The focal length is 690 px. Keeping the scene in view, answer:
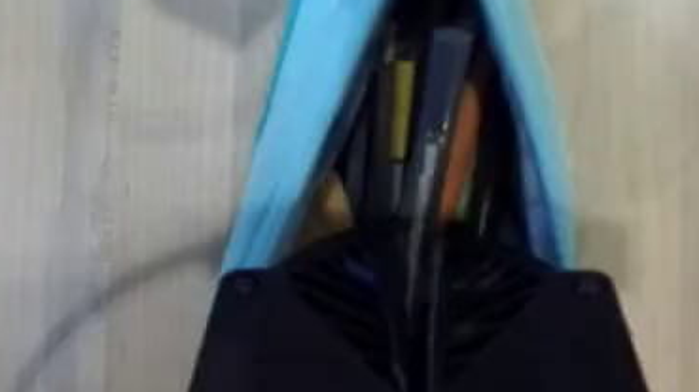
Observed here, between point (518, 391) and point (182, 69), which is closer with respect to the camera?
point (518, 391)

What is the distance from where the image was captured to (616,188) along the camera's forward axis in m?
0.277

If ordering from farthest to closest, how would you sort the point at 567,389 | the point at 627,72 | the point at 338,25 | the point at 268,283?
the point at 627,72, the point at 338,25, the point at 268,283, the point at 567,389

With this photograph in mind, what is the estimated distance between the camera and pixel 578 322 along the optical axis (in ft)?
0.458

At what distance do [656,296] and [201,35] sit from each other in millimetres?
212

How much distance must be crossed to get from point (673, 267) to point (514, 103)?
0.131 m

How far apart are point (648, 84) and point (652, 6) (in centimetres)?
3.3

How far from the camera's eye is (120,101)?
28.1 centimetres

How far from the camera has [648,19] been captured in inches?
10.95

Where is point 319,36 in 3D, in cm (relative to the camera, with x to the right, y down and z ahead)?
(-0.8, -4.5, 19.6)

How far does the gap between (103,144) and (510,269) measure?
0.603 feet

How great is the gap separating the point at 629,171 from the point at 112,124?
0.684 feet

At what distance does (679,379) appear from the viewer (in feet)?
0.900

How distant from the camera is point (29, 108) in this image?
28.1 centimetres

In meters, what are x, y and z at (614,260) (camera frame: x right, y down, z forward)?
(0.108, 0.026, 0.276)

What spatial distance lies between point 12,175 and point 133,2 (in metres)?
0.082

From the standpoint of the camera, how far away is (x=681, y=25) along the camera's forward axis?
0.912 feet

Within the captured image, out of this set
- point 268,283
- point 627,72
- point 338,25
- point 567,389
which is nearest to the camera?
point 567,389

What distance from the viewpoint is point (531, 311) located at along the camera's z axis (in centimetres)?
14.4

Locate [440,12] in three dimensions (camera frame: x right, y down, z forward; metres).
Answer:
(0.028, -0.055, 0.206)

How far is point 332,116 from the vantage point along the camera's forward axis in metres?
0.198

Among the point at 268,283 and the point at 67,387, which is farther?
the point at 67,387

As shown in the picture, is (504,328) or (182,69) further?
(182,69)
